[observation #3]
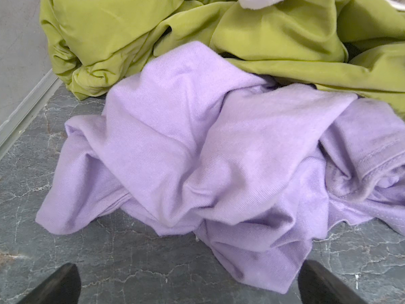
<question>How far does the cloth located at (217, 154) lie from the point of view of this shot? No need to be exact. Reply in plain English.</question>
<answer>That's 12 centimeters.</answer>
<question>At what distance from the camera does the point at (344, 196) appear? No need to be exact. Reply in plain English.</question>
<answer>14 centimeters.</answer>
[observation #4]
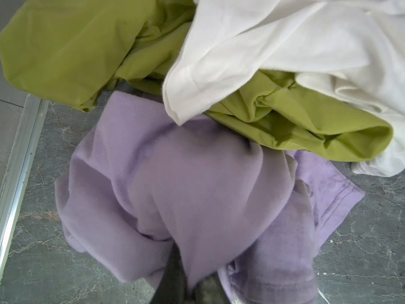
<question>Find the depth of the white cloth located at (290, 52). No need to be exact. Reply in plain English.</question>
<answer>Somewhere near 11 centimeters.</answer>
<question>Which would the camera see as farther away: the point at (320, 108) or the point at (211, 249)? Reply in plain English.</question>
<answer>The point at (320, 108) is farther.</answer>
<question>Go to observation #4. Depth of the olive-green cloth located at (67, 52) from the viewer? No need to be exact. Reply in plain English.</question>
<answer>The camera is 12 centimeters from the olive-green cloth located at (67, 52).</answer>
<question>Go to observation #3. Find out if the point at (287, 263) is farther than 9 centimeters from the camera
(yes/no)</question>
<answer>Yes</answer>
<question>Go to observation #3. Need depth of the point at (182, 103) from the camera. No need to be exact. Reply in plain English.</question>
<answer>Roughly 15 centimeters.</answer>
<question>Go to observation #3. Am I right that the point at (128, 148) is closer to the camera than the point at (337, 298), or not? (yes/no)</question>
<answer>No</answer>
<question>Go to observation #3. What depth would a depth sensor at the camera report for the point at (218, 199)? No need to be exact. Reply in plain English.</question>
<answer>I'd say 12 centimeters.</answer>
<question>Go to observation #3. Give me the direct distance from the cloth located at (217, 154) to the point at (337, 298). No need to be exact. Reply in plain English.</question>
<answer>Somewhere around 7 centimeters.</answer>
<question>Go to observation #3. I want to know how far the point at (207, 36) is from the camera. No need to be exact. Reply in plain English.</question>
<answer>17 centimeters, roughly.</answer>
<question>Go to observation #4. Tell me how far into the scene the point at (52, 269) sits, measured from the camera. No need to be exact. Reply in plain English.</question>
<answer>20 centimeters from the camera.</answer>
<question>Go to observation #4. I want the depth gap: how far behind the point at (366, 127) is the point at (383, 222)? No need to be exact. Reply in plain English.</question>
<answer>8 centimeters more distance.</answer>
